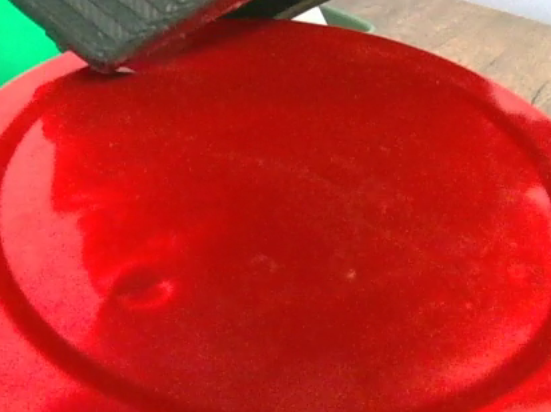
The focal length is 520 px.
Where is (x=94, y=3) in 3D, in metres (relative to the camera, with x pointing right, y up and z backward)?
(-0.019, 0.021, -0.051)

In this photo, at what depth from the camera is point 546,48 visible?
46.7cm

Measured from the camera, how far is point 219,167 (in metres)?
0.052

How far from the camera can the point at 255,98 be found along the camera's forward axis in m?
0.059

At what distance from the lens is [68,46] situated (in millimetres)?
53

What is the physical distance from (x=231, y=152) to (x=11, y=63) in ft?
0.720

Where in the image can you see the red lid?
(278, 259)

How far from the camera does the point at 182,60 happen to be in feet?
0.210

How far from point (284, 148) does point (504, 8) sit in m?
0.611

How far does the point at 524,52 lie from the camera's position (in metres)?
0.450

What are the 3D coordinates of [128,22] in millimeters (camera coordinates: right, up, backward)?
(-15, 19, -52)

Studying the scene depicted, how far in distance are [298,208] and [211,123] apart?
14 mm

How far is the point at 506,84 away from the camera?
38.9 cm

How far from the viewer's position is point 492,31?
1.593 ft

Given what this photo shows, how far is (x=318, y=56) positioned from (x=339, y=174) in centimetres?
2.1
